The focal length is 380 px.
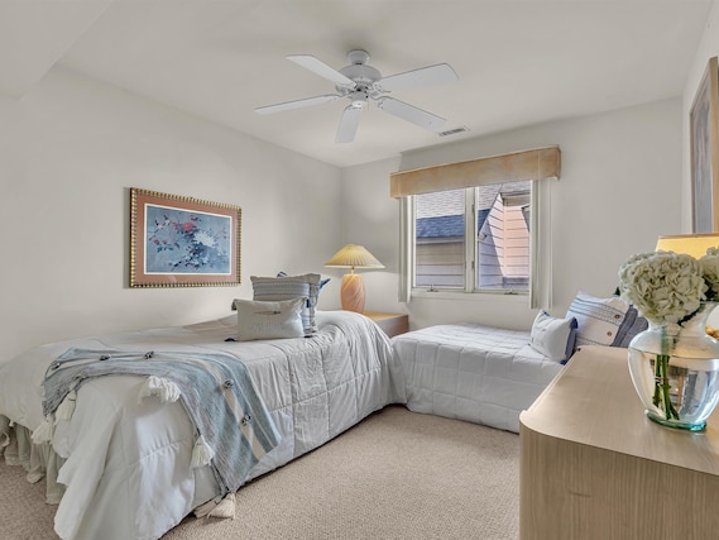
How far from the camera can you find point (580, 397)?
3.43ft

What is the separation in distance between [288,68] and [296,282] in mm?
1447

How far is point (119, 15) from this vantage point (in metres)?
1.98

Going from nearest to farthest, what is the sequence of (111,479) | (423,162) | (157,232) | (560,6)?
(111,479)
(560,6)
(157,232)
(423,162)

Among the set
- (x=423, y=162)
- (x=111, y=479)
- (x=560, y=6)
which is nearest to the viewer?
(x=111, y=479)

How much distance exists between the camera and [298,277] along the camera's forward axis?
9.51 feet

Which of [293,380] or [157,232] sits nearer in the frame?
[293,380]

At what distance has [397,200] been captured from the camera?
14.2ft

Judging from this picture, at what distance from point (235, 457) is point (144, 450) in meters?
0.47

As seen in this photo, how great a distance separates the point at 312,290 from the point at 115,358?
1.34 metres

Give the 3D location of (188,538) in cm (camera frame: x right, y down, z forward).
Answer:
(-72, 113, 162)

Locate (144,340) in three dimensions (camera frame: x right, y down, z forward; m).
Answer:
(-1.36, 0.45, 2.45)

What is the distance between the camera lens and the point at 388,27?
6.58ft

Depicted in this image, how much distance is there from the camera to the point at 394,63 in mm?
2368

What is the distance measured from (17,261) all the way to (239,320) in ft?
4.38

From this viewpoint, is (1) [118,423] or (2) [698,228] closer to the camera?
(1) [118,423]

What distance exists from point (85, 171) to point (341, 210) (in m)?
2.70

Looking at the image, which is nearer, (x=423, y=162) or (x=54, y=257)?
(x=54, y=257)

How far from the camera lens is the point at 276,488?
197 cm

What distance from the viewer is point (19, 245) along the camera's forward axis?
92.9 inches

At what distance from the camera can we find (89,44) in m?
2.25

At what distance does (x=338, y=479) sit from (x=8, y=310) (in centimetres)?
218

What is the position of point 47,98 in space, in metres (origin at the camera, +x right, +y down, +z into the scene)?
(-1.96, -1.08, 2.45)
